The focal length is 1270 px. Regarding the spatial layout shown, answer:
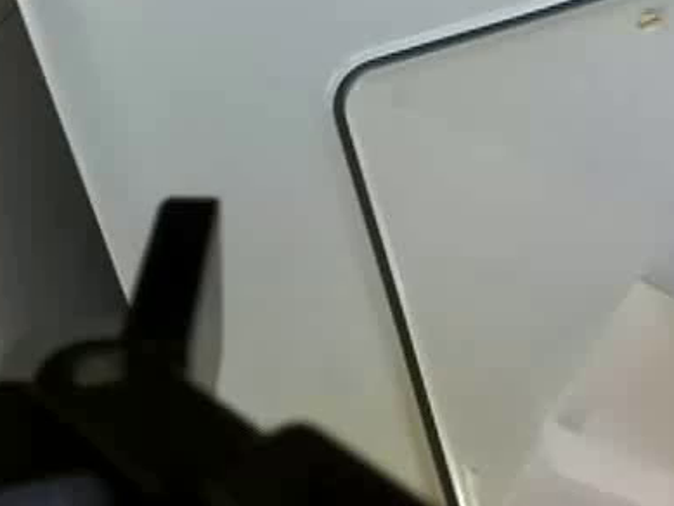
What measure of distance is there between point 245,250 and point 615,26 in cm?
14.3

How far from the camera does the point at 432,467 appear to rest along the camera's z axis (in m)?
0.466

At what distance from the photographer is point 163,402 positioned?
0.367 ft

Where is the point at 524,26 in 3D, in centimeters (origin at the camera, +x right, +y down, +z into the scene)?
(6.0, -7.3, 40.3)

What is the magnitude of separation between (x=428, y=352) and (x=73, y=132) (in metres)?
0.143

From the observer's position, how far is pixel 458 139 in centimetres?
41.7

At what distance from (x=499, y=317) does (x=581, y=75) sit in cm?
8.8

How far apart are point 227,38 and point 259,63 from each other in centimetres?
1.3

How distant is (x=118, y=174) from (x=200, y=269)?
29.1 centimetres

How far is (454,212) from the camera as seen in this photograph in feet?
1.399

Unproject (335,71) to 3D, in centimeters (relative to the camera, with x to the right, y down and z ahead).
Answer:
(-0.1, -5.9, 40.7)

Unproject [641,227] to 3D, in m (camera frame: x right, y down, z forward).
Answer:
(0.102, -0.009, 0.427)

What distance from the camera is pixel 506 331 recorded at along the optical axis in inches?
17.40

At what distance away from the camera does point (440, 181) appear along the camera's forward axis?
42.2cm

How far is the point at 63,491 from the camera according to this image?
11.4 centimetres

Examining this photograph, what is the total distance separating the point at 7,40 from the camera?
1.753 feet

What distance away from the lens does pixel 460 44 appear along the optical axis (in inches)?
15.96

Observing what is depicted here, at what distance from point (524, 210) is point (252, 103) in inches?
3.83
